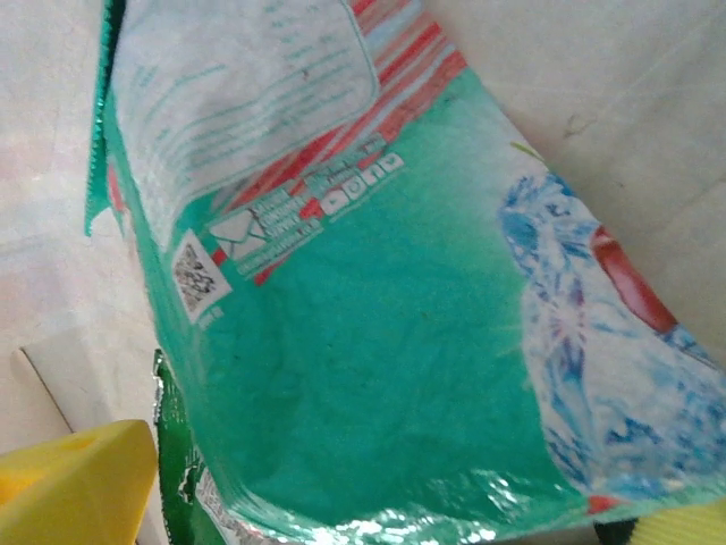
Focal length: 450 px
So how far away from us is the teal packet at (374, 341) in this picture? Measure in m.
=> about 0.07 metres
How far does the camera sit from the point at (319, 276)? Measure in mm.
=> about 72 millimetres
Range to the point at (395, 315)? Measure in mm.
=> about 68 millimetres
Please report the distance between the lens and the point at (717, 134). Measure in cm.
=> about 7 centimetres
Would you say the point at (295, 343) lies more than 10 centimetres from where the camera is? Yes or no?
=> no
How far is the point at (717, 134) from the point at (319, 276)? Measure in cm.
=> about 7 centimetres
